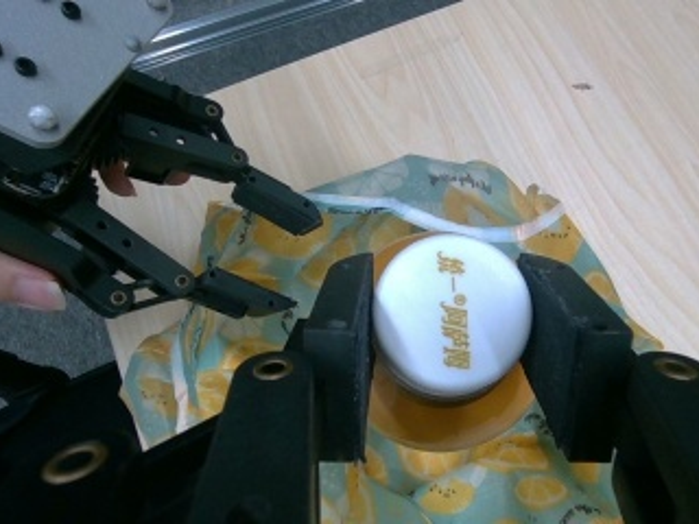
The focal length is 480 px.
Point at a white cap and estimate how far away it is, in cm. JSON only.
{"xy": [453, 302], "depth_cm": 9.1}
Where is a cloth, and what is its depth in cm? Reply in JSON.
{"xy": [507, 481], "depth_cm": 24.8}
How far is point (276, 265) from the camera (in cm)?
26.7
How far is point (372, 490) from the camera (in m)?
0.249
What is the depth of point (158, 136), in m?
0.190
